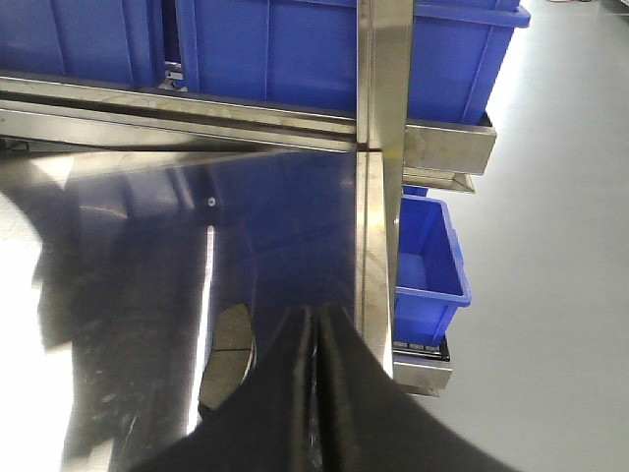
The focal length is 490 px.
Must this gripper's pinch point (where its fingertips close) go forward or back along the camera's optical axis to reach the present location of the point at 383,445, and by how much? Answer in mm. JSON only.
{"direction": "back", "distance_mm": 57}

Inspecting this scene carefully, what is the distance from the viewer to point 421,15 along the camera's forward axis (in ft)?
2.025

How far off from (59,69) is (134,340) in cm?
49.3

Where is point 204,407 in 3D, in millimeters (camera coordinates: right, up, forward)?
(-78, -133, 348)

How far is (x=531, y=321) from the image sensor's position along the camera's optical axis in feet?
4.735

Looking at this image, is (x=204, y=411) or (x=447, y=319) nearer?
(x=204, y=411)

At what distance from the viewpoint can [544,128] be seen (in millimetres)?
2393

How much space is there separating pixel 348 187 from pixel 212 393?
1.006ft

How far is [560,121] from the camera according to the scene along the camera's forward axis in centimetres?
243.9

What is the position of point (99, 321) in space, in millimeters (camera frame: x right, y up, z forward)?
(-188, -88, 429)

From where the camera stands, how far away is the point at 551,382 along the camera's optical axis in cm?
127.7

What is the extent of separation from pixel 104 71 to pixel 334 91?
1.101 feet

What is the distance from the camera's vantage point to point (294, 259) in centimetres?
48.4

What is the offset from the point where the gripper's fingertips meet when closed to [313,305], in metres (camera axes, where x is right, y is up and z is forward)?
(-0.001, -0.046, 0.313)

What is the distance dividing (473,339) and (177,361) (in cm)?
117.6

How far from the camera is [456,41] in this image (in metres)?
0.646

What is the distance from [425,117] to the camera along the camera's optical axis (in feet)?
2.356

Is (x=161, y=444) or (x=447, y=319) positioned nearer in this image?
(x=161, y=444)

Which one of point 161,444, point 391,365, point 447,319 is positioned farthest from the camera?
point 447,319

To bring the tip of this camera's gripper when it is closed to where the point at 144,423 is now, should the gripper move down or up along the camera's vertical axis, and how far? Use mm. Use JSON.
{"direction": "down", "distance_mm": 115}

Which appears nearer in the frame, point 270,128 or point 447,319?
point 270,128

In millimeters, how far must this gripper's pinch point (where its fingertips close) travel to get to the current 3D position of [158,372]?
303

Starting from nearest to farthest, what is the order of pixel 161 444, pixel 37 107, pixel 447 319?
1. pixel 161 444
2. pixel 37 107
3. pixel 447 319

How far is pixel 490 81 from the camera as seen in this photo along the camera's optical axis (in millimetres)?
672

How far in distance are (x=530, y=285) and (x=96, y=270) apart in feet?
4.630

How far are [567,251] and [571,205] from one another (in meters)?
0.299

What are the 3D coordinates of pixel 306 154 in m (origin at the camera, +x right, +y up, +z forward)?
(-0.011, 0.088, 0.647)
